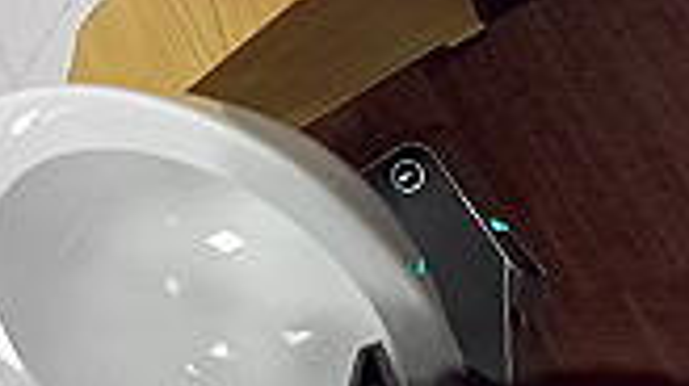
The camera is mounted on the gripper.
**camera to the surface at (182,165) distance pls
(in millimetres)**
About 144 millimetres

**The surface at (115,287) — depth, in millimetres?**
About 173 millimetres

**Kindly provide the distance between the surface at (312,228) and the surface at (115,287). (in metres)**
About 0.12 metres

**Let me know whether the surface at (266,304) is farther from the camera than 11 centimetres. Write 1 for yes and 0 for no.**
1

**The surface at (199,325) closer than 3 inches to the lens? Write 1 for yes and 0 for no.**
0

